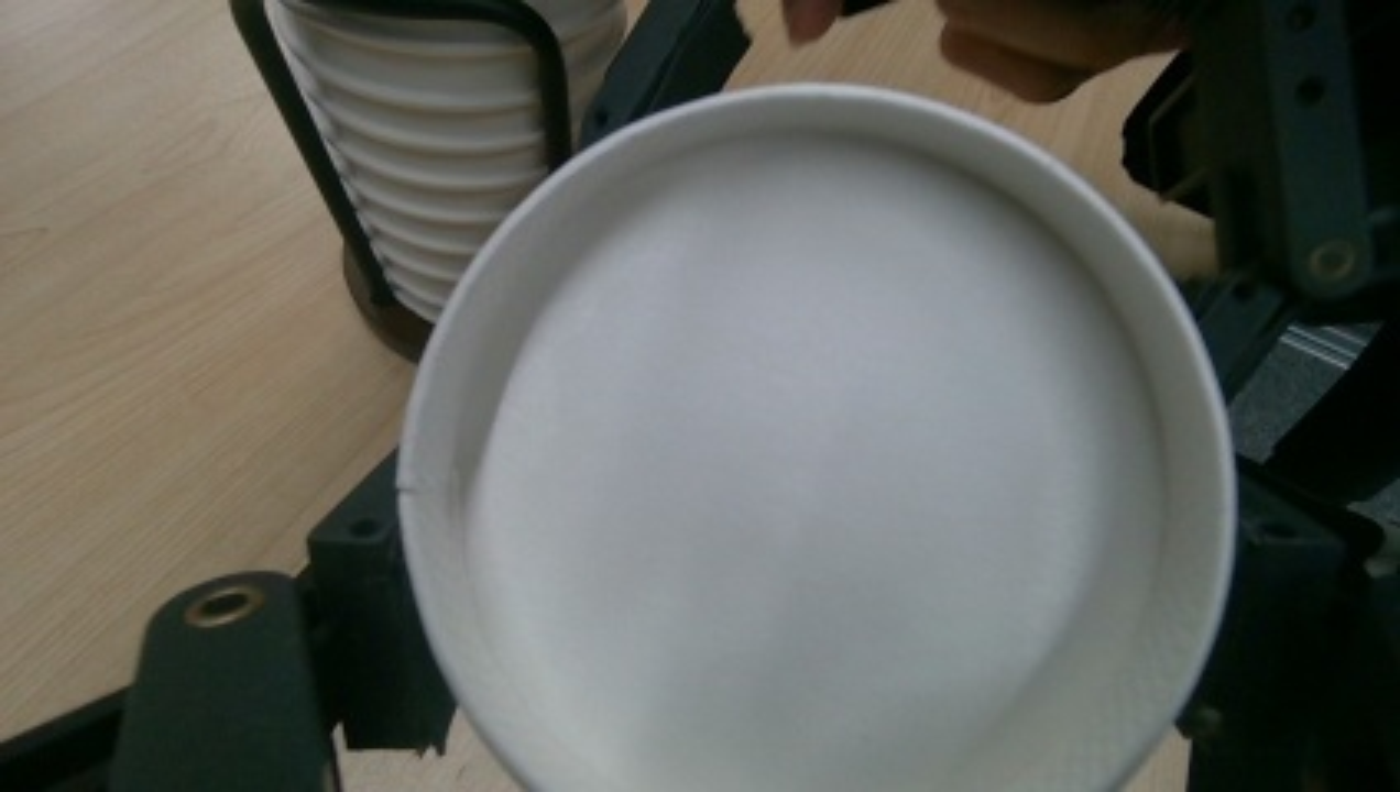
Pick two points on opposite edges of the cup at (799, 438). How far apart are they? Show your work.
True size ≈ 7.8 cm
Edges: (404, 438), (1229, 438)
Size in pixels = 1229 - 404 = 825 px
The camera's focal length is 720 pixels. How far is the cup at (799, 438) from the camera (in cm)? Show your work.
Distance from the camera = focal length · true size / size in pixels = 720 · 7.8 / 825 = 6.8 cm
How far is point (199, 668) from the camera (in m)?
0.058
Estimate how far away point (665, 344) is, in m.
0.077
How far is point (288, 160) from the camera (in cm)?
28.6
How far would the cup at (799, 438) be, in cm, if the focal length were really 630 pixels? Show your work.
Distance from the camera = focal length · true size / size in pixels = 630 · 7.8 / 825 = 6.0 cm
